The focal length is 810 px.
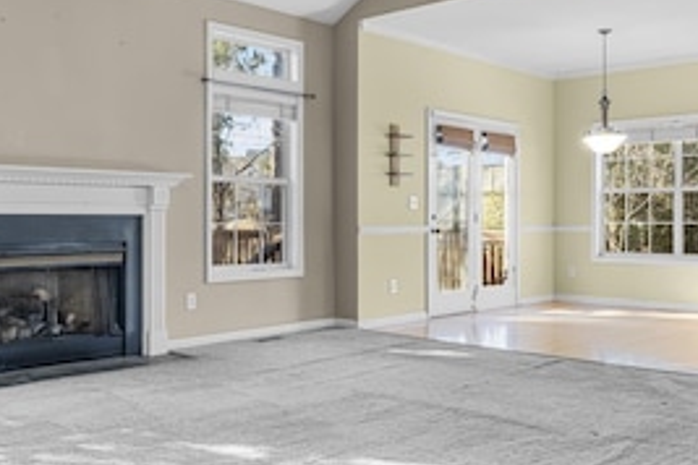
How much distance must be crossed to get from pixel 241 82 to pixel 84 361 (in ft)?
8.39

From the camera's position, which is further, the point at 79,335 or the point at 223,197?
the point at 223,197

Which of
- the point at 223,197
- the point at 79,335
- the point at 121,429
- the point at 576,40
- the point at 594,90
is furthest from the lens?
the point at 594,90

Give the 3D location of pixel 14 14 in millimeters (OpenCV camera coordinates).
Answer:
(-2194, -1433, 5322)

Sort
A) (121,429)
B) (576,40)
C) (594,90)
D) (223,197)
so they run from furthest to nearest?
(594,90) → (576,40) → (223,197) → (121,429)

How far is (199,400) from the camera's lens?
177 inches

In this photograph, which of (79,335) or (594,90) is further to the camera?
(594,90)

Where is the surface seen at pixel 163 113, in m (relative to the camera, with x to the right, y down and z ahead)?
(-1.41, -0.90, 6.14)

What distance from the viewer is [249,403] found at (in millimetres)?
4433

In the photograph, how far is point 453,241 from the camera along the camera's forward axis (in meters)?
8.47

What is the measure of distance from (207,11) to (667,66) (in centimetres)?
518

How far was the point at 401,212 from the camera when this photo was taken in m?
7.76

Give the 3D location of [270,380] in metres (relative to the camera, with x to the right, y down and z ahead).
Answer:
(-0.49, 0.92, 5.05)

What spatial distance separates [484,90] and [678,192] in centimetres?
241

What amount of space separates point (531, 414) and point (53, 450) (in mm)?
2309

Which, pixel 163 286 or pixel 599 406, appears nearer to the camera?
pixel 599 406

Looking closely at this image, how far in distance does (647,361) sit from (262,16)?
162 inches

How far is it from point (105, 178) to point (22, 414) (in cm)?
192

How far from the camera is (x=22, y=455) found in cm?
348

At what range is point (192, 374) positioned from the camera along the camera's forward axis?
5.23m

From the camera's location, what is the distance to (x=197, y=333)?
637cm

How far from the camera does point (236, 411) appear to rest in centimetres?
426

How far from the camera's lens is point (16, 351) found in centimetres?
529
